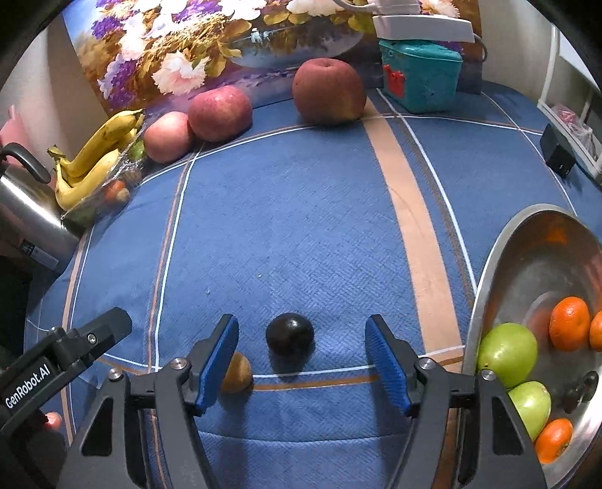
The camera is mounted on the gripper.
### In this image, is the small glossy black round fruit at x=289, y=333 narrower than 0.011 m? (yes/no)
No.

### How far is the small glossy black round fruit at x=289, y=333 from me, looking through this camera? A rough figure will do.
I'd estimate 0.12 m.

